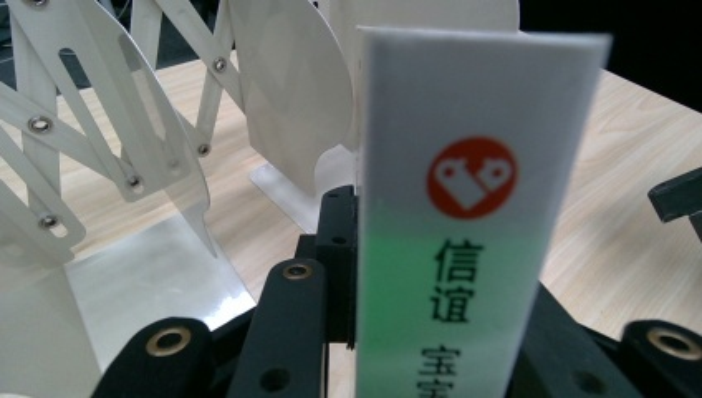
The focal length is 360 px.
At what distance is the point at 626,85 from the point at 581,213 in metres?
0.26

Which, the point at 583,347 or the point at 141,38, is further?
the point at 141,38

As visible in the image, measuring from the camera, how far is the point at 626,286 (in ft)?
0.82

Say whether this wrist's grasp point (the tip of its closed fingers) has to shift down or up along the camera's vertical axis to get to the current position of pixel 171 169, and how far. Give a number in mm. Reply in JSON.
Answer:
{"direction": "up", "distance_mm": 26}

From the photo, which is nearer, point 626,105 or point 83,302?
point 83,302

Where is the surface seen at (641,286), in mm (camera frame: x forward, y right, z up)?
(250, 204, -61)

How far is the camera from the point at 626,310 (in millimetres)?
236

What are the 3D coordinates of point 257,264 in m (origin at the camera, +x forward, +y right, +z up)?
(0.239, -0.062, -0.043)

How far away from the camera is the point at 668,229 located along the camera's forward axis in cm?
28.7

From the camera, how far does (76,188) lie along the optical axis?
0.27m

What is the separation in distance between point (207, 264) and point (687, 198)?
1.004 ft

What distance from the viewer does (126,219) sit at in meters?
0.25

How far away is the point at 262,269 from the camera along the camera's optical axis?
0.777ft

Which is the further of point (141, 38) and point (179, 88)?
point (179, 88)

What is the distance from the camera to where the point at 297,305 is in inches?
2.61

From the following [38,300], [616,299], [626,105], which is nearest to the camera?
[38,300]

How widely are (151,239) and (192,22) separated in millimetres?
142

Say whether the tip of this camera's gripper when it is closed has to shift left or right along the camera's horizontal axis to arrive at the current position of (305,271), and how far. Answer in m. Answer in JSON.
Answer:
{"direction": "left", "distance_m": 0.020}

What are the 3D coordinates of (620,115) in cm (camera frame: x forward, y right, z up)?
(39.6, 29.9, 9.3)

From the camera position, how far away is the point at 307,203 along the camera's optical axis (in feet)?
0.91

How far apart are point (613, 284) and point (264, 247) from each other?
0.24 meters

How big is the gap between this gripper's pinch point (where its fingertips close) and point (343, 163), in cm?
20.0

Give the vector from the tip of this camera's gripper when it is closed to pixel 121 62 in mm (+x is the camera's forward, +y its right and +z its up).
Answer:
(57, -119, 73)

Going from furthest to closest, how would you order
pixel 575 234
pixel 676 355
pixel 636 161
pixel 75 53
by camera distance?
pixel 636 161, pixel 575 234, pixel 75 53, pixel 676 355

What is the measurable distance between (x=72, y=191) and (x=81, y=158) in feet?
0.30

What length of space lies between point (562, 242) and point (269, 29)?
25.1cm

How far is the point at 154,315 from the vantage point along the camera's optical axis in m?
0.21
